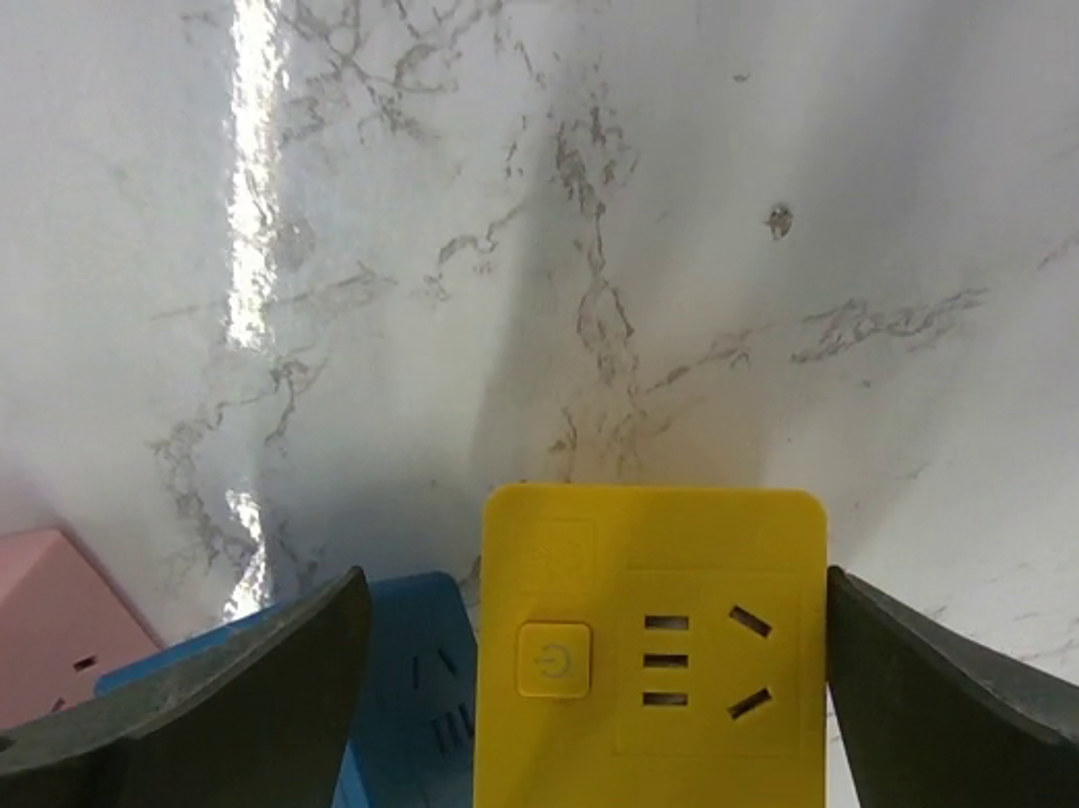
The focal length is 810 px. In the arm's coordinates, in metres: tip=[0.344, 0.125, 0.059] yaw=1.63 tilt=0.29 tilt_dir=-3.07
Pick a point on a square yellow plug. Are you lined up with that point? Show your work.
Square yellow plug: pixel (654, 649)
Where the gripper would land: (591, 594)
Offset right in the image ≈ 0.011 m
Offset up in the image ≈ 0.001 m
Image right, in the arm's axes = (cos(yaw), sin(yaw)) = (cos(1.63), sin(1.63)) = (-0.059, 0.998)
Image up, in the arm's axes = (-sin(yaw), cos(yaw)) = (-0.998, -0.059)
Move = offset right · image right + offset up · image up = 0.011 · (-0.059, 0.998) + 0.001 · (-0.998, -0.059) = (-0.002, 0.011) m
New position = tip + move = (0.344, 0.125) + (-0.002, 0.011) = (0.342, 0.136) m
Length of the move = √((-0.002)² + 0.011²) = 0.011 m
Lined up (within 0.02 m)? 0.011 < 0.02, so yes
